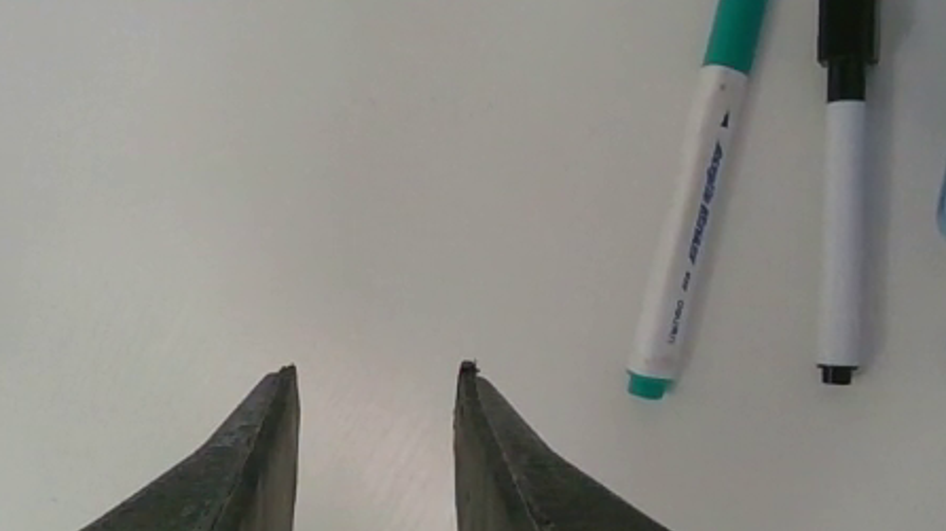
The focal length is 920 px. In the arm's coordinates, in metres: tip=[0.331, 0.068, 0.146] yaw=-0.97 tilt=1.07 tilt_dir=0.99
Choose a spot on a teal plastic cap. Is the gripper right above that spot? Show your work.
Teal plastic cap: at (644, 386)
Going straight down, the gripper lands at: (636, 374)
Offset right in the picture ≈ 0.001 m
Offset up in the picture ≈ -0.003 m
Picture right, in the arm's axes = (cos(yaw), sin(yaw)) = (cos(-0.97), sin(-0.97)) = (0.565, -0.825)
Picture up, in the arm's axes = (-sin(yaw), cos(yaw)) = (0.825, 0.565)
Move = offset right * picture right + offset up * picture up = 0.001 * (0.565, -0.825) + (-0.003) * (0.825, 0.565) = (-0.002, -0.003) m
Target = tip + move = (0.331, 0.068) + (-0.002, -0.003) = (0.329, 0.065) m
Distance to move = sqrt((-0.002)^2 + (-0.003)^2) = 0.004 m
Lined up (within 0.02 m)? 0.004 < 0.02, so yes
